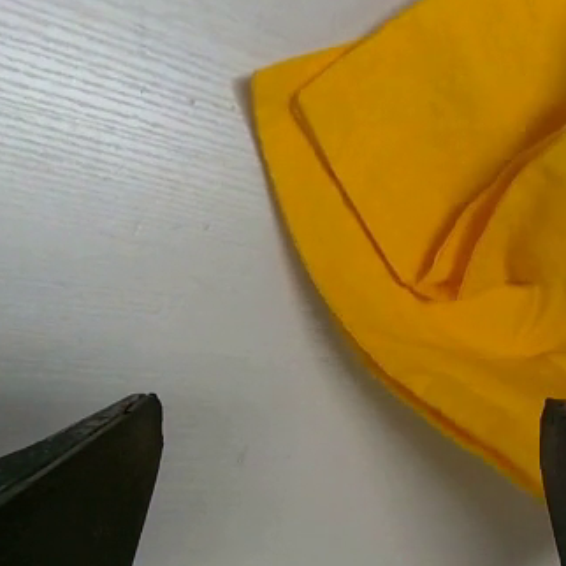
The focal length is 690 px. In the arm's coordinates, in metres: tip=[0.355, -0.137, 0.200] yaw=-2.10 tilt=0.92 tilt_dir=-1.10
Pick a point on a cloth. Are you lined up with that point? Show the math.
Cloth: at (538, 204)
Going straight down, the gripper lands at: (121, 321)
Error right in the picture ≈ 0.201 m
Error up in the picture ≈ 0.051 m
Picture right, in the arm's axes = (cos(yaw), sin(yaw)) = (cos(-2.10), sin(-2.10)) = (-0.505, -0.863)
Picture up, in the arm's axes = (-sin(yaw), cos(yaw)) = (0.863, -0.505)
Move = error right · picture right + error up · picture up = 0.201 · (-0.505, -0.863) + 0.051 · (0.863, -0.505) = (-0.057, -0.199) m
Goal = tip + move = (0.355, -0.137) + (-0.057, -0.199) = (0.298, -0.336) m
Length of the move = √((-0.057)² + (-0.199)²) = 0.207 m
Lined up (within 0.02 m)? 0.207 ≥ 0.02, so no
